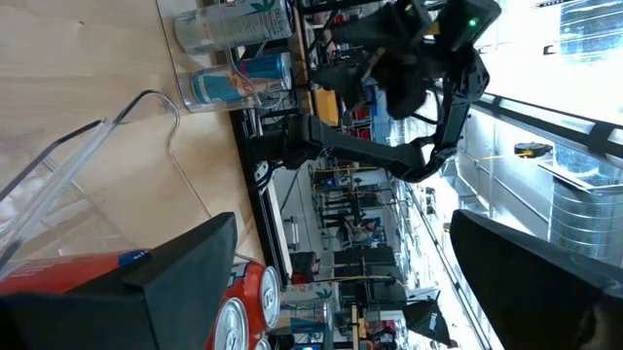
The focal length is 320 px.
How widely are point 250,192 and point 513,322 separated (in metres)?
0.509

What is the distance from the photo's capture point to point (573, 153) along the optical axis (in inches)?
90.37

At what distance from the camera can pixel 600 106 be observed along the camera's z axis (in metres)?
2.133

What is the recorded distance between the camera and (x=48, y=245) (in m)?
0.206

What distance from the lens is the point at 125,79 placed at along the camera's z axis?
0.286 metres

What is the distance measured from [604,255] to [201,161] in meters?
2.678

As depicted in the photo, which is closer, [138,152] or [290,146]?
[138,152]

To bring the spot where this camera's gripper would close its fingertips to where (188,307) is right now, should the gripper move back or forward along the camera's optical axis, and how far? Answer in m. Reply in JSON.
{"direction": "back", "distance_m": 0.034}

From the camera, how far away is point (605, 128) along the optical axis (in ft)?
6.829

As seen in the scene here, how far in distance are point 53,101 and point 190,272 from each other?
222mm

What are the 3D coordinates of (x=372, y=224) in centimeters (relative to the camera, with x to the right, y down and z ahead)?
(76.9, 60.5, 394.8)

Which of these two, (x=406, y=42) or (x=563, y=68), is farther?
(x=563, y=68)

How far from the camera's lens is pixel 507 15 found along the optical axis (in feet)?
9.778

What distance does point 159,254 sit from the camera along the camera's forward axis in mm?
75

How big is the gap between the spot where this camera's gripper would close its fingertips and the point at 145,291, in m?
0.065

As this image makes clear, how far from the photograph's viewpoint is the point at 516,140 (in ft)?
9.890

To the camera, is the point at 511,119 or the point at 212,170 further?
the point at 511,119

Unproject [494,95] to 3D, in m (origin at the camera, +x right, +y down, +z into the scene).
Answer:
(1.848, -0.804, 3.164)

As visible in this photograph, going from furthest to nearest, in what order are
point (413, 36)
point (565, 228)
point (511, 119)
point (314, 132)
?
point (511, 119)
point (565, 228)
point (314, 132)
point (413, 36)

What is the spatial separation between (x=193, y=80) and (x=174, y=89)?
0.040 meters

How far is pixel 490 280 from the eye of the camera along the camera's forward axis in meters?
0.085

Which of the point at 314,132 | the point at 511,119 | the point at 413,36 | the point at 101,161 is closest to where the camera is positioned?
the point at 101,161

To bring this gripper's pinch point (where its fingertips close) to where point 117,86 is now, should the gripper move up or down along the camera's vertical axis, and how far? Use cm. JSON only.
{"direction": "up", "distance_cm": 9.7}

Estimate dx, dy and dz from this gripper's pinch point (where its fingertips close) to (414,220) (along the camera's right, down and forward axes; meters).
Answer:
(1.300, 0.547, 3.892)

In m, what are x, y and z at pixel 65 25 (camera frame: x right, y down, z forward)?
(-0.182, -0.111, 0.232)

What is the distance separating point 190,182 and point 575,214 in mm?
2632

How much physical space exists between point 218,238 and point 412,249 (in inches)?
164.02
